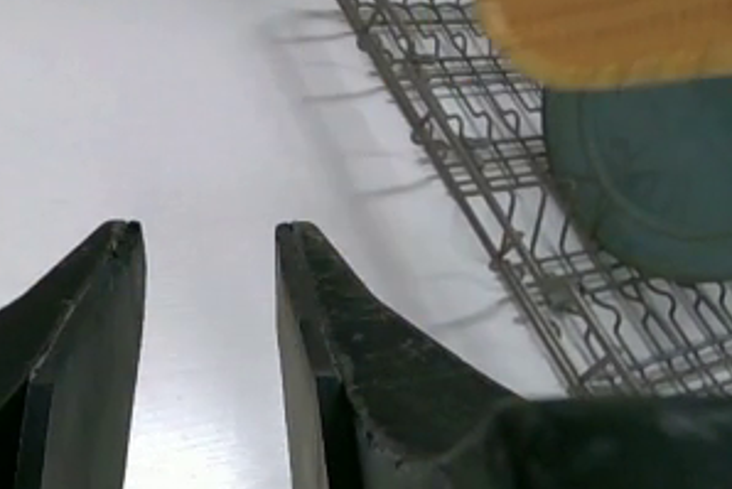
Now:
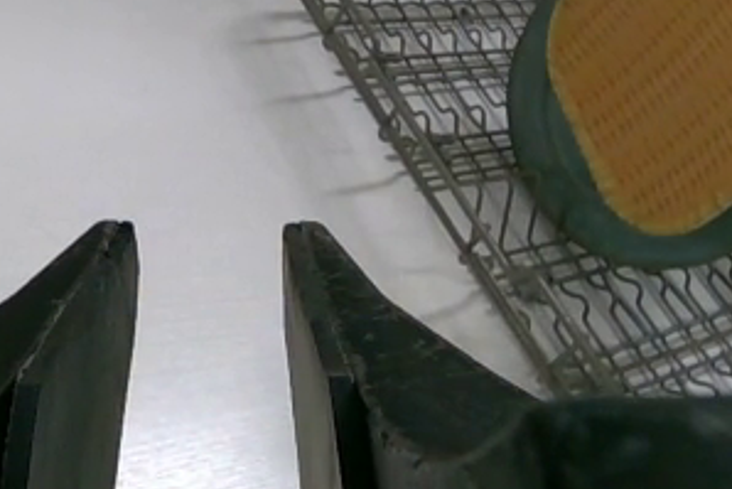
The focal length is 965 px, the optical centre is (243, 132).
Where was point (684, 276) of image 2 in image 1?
[719, 289]
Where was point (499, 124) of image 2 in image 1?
[534, 129]
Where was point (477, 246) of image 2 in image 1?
[509, 254]
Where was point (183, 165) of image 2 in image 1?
[213, 163]
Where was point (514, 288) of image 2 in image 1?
[545, 297]
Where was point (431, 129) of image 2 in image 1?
[464, 132]
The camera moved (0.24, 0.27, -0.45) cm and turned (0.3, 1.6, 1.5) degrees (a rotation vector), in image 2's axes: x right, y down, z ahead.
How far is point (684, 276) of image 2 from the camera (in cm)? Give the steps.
Match in image 1: (719, 289)
Lens distortion: small
With the camera's turn undone = (719, 289) rotated by (-0.3, -1.6, -1.5) degrees = (690, 280)
Disparity in x = 690 - 684 = 6 px, too small to triangulate
Estimated depth ≈ 71.8 cm
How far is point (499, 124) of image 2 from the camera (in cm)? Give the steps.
Match in image 1: (534, 129)
Lens distortion: small
With the camera's turn undone = (534, 129) rotated by (-0.3, -1.6, -1.5) degrees = (505, 127)
Disparity in x = 505 - 499 = 6 px, too small to triangulate
Estimated depth ≈ 75.8 cm
